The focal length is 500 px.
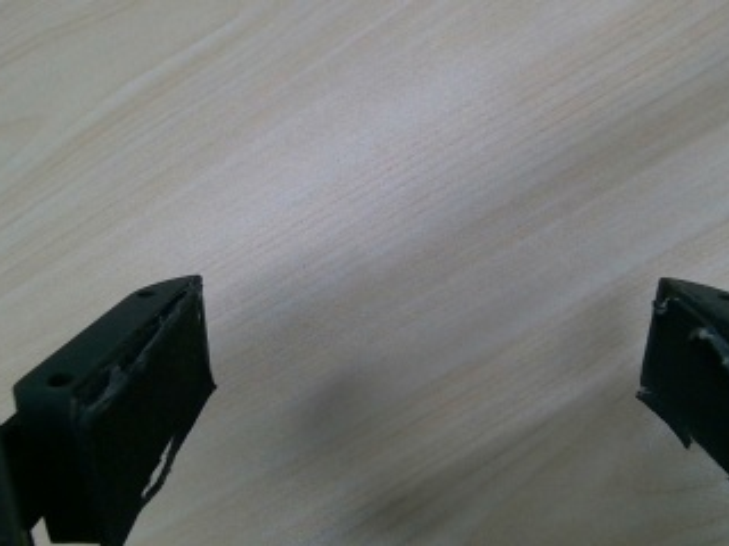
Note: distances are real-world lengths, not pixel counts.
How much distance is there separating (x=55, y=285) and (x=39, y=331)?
0.014 m

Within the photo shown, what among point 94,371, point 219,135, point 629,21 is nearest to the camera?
point 94,371

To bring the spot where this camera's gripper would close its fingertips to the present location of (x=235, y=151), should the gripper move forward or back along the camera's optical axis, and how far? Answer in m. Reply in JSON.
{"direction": "forward", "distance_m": 0.028}

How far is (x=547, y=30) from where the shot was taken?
12.8 centimetres

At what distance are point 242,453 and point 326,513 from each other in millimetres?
25

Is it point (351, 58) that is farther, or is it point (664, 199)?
point (351, 58)

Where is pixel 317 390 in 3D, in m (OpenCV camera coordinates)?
(-0.011, 0.028, 0.121)

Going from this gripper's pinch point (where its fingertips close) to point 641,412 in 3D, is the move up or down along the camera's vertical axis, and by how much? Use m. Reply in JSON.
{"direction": "down", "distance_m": 0.023}

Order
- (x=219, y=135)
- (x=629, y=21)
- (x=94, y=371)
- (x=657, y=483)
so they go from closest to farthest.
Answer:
1. (x=94, y=371)
2. (x=657, y=483)
3. (x=629, y=21)
4. (x=219, y=135)

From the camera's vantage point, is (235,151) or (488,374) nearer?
(488,374)

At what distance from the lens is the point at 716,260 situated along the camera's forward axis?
0.106 m

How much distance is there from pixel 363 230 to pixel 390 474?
5.9cm

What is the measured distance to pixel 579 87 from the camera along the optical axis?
122mm

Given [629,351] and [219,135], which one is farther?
[219,135]

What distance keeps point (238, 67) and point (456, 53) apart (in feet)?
0.211

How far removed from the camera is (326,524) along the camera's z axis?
4.47 inches

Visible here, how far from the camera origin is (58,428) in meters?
0.061

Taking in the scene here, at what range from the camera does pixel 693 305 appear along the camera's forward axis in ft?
0.241

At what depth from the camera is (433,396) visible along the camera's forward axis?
114 millimetres

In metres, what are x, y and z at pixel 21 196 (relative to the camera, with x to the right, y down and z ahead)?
(-0.106, -0.024, 0.156)

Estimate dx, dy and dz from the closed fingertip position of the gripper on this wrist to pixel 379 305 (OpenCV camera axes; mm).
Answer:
(-10, 1, 8)

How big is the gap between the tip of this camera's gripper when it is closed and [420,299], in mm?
7

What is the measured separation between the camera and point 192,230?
139 mm

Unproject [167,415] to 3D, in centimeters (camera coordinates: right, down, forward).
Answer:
(-3.2, 2.3, 8.1)

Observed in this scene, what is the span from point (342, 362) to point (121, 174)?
0.089 m

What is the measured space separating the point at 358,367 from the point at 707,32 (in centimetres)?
11.8

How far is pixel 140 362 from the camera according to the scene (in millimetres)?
72
